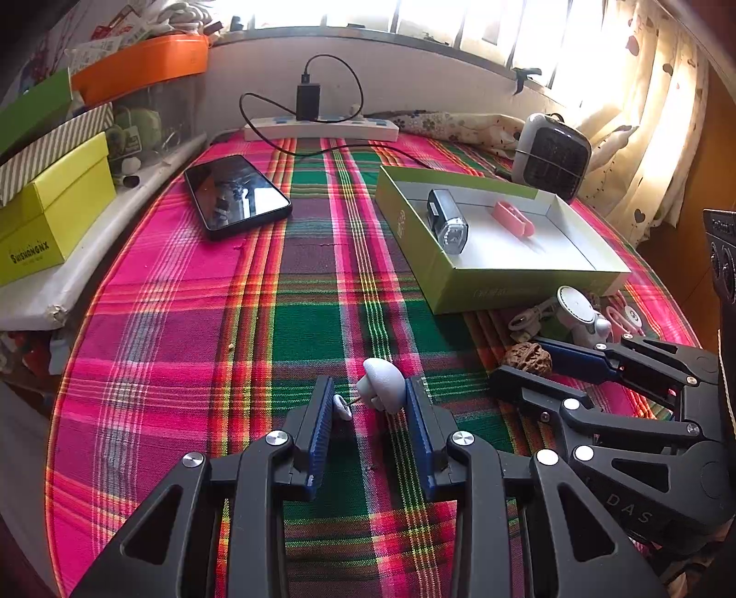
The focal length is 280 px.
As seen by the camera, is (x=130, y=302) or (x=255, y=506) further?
(x=130, y=302)

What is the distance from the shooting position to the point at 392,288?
0.190 meters

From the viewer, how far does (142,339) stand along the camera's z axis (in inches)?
5.36

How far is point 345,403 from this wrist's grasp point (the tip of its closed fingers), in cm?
1.4

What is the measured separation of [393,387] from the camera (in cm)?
11.5

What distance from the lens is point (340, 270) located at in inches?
7.69

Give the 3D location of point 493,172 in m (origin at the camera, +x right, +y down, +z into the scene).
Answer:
(0.225, -0.251, 0.428)

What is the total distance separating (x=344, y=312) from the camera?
0.563 feet

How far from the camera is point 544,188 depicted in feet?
1.183

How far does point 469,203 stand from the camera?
0.292m

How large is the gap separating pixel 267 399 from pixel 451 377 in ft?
0.327

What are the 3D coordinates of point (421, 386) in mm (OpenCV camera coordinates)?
(22, 30, 111)

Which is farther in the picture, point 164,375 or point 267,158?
point 267,158

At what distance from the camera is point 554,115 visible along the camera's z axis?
0.320 metres

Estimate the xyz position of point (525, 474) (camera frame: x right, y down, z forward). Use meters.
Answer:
(0.045, 0.047, 0.063)

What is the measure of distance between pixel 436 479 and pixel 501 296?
0.465 feet

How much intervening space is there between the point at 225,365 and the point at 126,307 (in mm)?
100

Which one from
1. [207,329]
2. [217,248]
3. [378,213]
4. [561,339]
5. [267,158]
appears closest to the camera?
[207,329]

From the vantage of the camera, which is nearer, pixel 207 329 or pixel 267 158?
pixel 207 329

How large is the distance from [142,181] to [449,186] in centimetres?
41.5

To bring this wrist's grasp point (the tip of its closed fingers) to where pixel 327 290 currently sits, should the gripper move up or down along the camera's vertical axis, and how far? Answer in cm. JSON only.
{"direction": "up", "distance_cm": 4.9}

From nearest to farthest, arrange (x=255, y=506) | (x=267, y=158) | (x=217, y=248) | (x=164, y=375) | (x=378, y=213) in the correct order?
(x=255, y=506)
(x=164, y=375)
(x=217, y=248)
(x=378, y=213)
(x=267, y=158)

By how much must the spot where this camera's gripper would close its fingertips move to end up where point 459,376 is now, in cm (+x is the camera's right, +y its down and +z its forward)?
(5.2, 0.1, 2.2)

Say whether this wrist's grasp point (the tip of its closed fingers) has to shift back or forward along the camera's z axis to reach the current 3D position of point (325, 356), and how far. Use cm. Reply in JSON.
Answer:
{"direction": "forward", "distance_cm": 2.0}

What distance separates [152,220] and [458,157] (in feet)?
1.622

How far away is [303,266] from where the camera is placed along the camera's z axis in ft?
0.637

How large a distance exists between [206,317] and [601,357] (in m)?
0.239
